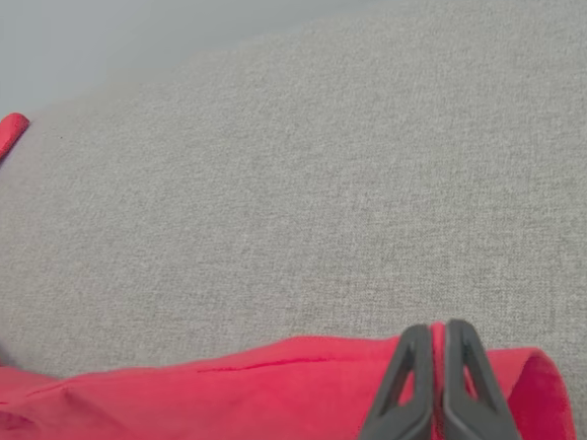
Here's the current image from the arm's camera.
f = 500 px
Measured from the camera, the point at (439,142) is 0.239 m away.
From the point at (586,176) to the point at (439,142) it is 0.075 m.
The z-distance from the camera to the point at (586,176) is 0.184 m.
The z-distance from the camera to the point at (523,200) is 0.194 m.
